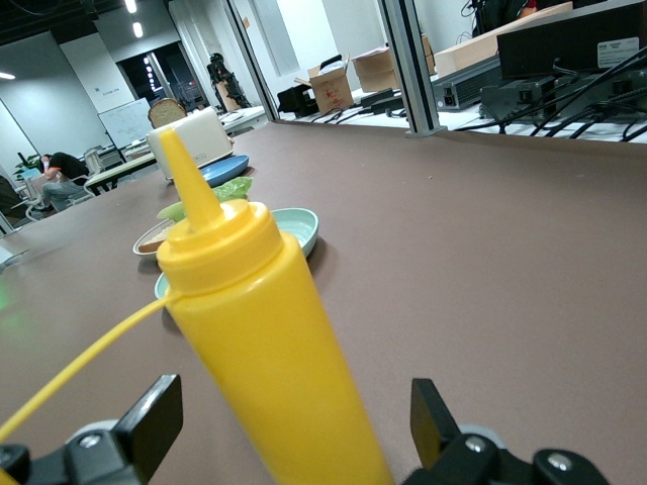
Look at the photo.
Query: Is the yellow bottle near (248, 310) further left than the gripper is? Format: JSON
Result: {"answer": true}
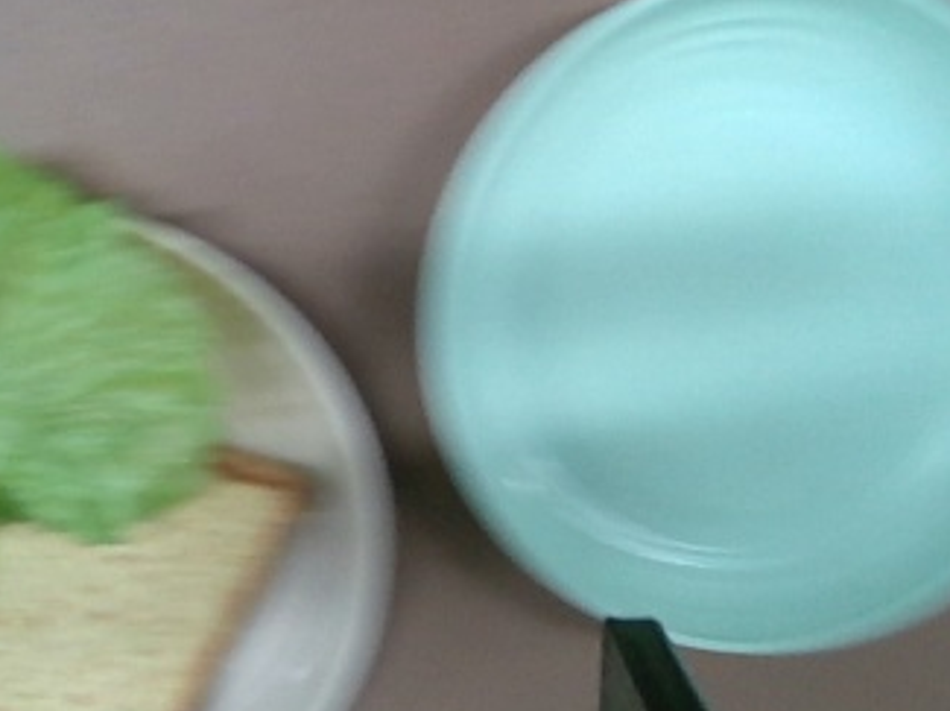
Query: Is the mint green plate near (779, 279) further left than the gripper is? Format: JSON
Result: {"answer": false}
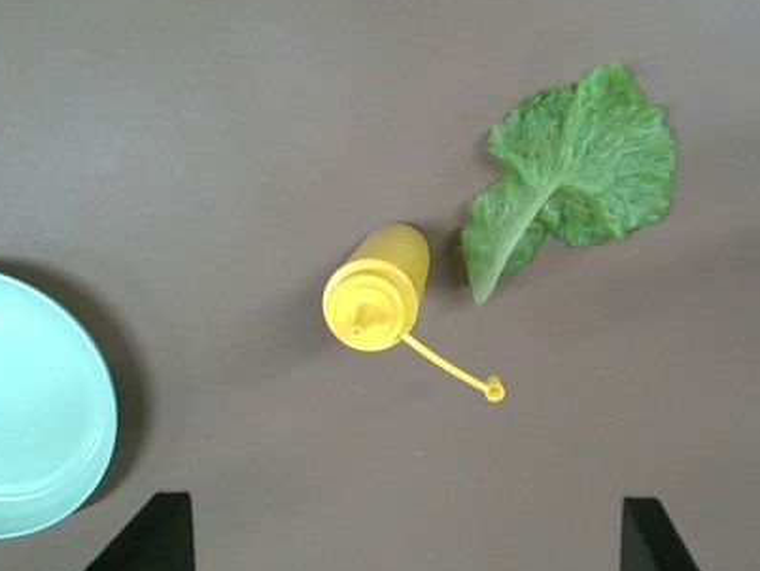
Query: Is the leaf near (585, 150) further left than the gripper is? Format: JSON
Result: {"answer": false}
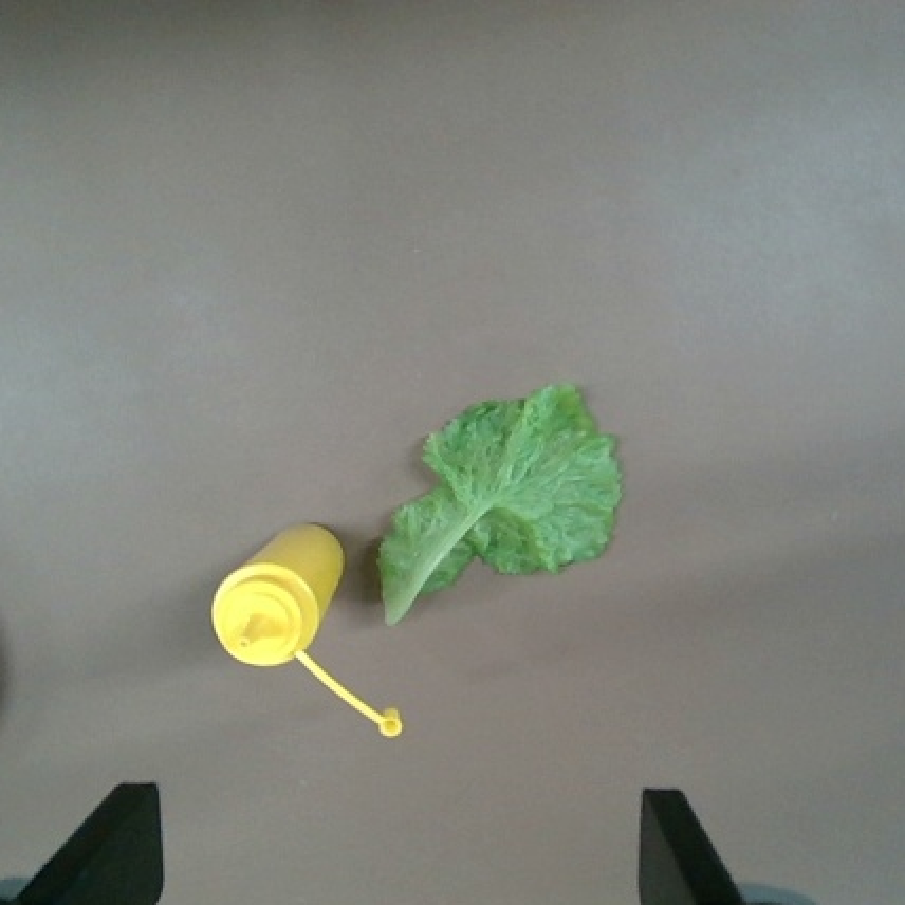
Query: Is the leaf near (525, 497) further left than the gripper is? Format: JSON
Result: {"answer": false}
